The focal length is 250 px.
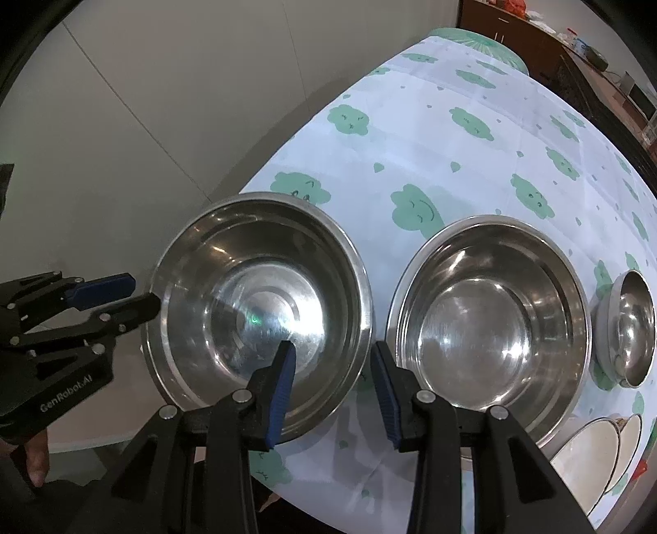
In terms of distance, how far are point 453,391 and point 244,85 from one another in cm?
61.3

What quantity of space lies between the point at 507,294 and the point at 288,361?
194 mm

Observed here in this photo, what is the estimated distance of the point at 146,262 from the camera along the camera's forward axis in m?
0.42

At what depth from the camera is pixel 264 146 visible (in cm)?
55.5

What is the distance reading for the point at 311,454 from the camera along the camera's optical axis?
171 mm

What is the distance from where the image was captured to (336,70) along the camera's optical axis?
1.883ft

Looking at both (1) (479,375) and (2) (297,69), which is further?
(2) (297,69)

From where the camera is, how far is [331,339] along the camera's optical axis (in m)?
0.18

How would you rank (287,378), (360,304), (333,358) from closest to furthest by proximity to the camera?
(287,378) < (360,304) < (333,358)

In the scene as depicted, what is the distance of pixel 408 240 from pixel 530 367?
0.16 meters

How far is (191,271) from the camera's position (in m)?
0.19

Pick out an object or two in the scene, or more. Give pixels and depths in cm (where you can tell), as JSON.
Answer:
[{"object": "small steel bowl", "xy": [630, 329]}, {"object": "large steel bowl", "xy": [263, 312], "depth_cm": 20.8}]

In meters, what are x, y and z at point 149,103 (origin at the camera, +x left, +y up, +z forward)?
(0.293, 0.290, 0.246)

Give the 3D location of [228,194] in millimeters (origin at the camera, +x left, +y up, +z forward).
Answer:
(247, 214, 545)

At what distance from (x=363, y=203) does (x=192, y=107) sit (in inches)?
15.23

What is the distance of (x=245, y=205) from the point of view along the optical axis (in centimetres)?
17.7

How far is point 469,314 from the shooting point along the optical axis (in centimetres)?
18.9

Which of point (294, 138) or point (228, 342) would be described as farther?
point (294, 138)
